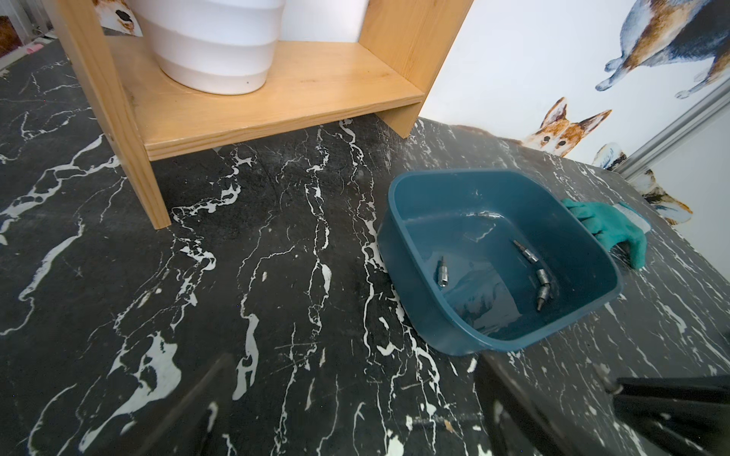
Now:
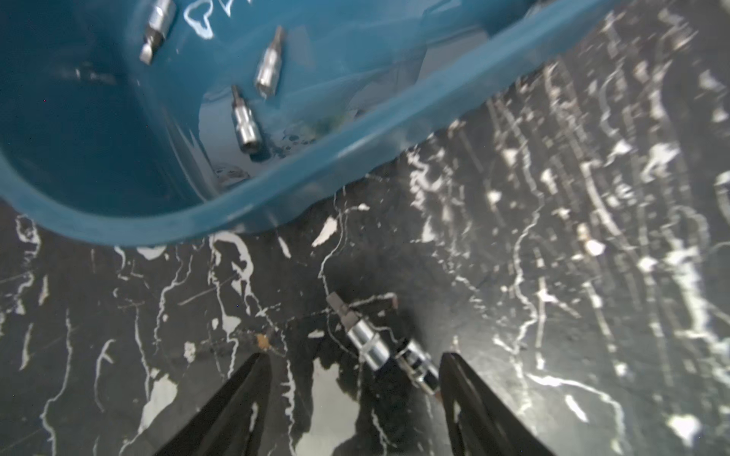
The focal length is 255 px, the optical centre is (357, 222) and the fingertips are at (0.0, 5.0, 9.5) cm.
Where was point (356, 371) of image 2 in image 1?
out of view
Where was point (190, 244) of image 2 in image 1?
[405, 352]
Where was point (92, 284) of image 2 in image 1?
[352, 362]
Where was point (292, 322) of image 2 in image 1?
[463, 417]
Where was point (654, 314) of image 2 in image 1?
out of view
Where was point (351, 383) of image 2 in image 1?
out of view
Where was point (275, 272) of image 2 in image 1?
[451, 382]
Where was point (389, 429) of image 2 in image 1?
out of view
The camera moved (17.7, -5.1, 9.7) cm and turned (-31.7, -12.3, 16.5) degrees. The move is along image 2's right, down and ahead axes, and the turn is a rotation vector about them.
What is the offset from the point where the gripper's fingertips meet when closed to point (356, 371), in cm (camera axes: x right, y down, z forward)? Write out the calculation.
Match in image 1: out of view, so can't triangulate
Estimated depth ≈ 10.9 cm
Right of the camera ≈ 0.0 cm
Down from the camera ≈ 6.0 cm
Offset = (right, down, depth) − fingertips = (0.0, 6.0, 10.9) − (0.0, 5.0, 9.5) = (0.0, 1.0, 1.4) cm
Would the fingertips close on that exact spot? maybe
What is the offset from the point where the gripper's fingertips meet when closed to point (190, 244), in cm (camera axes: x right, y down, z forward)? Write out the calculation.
Match in image 1: (405, 352)
Lens distortion: small
With the camera's turn undone = (405, 352) rotated by (31.7, 12.3, -16.5) degrees = (473, 180)
Disparity in x = 473 − 190 = 283 px
Pixels from centre = 473 − 357 = 116 px
Depth = (focal length × move right − pixels from centre × move ahead) ÷ disparity = (255 × 17.7 − 116 × 9.7) ÷ 283 = (4513.5 − 1125.2) ÷ 283 = 3388.3 ÷ 283 = 12.0 cm
Right of the camera = (x − centre x) × depth ÷ focal length = (190 − 357) × 12.0 ÷ 255 = -7.9 cm
Down from the camera = (y − centre y) × depth ÷ focal length = (244 − 222) × 12.0 ÷ 255 = 1.0 cm
Offset = (right, down, depth) − fingertips = (-7.9, 1.0, 12.0) − (0.0, 5.0, 9.5) = (-7.9, -4.0, 2.5) cm
Would the fingertips close on that exact spot? no
